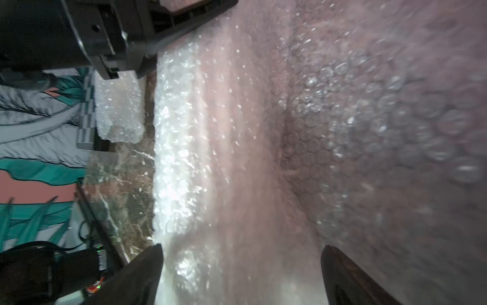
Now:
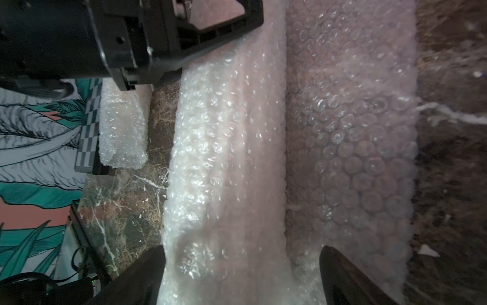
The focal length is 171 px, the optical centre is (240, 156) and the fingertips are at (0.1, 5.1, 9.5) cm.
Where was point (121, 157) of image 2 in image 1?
[119, 131]
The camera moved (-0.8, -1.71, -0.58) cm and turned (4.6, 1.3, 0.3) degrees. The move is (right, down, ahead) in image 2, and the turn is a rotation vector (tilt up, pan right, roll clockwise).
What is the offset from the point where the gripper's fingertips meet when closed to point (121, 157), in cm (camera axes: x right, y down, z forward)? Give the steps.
In image 1: (119, 131)
Lens distortion: small, but non-square pixels can throw off triangulation
Depth: about 26.8 cm
Right of the camera: about -18.8 cm
Down from the camera: about 0.1 cm
Offset = (right, down, depth) - fingertips = (-18.8, 0.1, 26.8) - (0.1, 5.1, 9.5) = (-18.9, -5.0, 17.3) cm
Would closing now pinch that exact spot? no
